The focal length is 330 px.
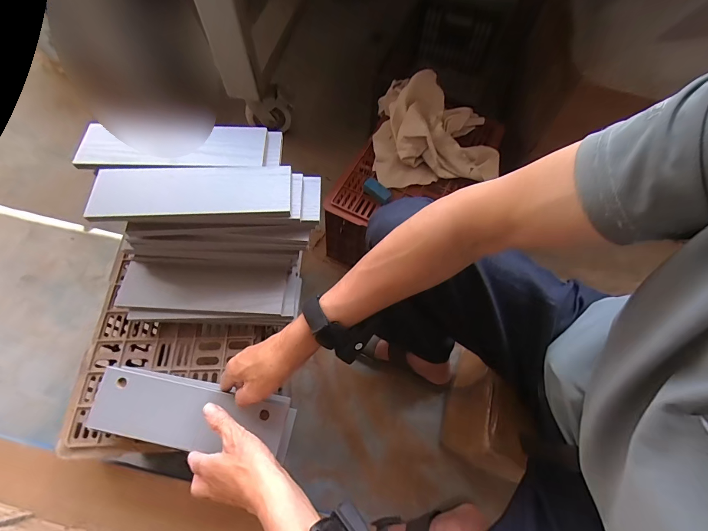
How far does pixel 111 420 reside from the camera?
44.9 cm

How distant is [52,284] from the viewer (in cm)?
83.9

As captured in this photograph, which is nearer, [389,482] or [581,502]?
[581,502]

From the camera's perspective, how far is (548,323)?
16.22 inches

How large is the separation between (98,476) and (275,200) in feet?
1.846

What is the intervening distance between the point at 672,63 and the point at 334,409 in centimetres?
113.7

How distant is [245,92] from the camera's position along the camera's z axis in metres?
0.872

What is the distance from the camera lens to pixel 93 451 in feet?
1.615

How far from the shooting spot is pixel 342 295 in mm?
364

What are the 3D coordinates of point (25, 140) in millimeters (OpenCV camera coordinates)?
(-991, -376, 993)

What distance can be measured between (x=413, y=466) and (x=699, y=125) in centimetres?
73.3

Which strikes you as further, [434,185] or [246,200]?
[434,185]

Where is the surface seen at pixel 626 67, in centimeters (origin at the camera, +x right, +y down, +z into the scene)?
(63.7, -46.2, 77.0)

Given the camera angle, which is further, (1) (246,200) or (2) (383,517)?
(2) (383,517)

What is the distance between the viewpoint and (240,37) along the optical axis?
0.736 metres

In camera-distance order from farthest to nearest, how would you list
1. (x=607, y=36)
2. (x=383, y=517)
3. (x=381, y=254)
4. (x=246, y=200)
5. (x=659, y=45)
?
1. (x=607, y=36)
2. (x=659, y=45)
3. (x=383, y=517)
4. (x=246, y=200)
5. (x=381, y=254)

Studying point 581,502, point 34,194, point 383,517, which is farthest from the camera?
point 34,194

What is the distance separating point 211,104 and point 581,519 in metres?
1.163

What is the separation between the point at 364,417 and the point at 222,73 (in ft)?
2.984

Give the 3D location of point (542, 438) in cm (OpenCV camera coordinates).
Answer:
(22.5, 20.6, 39.3)

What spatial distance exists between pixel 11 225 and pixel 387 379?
1.072 m

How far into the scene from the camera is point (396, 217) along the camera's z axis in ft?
1.384

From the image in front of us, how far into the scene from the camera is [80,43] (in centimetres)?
87.9
